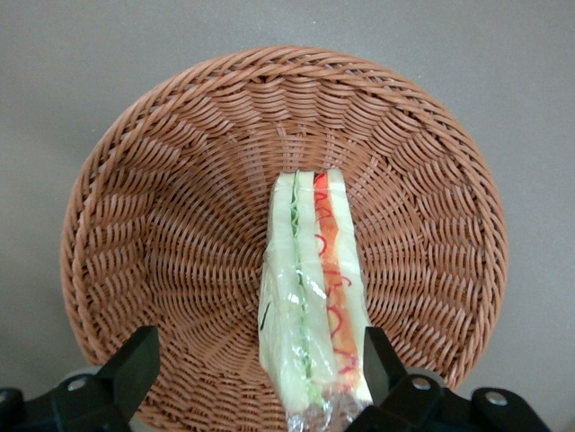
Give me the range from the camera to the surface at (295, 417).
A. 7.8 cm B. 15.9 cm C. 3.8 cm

B.

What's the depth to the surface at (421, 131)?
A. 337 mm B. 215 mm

B.

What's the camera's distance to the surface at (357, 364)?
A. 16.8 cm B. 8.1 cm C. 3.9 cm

A.

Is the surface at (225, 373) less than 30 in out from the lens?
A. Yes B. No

A.

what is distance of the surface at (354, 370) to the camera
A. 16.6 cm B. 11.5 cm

A.

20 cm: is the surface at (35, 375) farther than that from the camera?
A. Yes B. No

A.

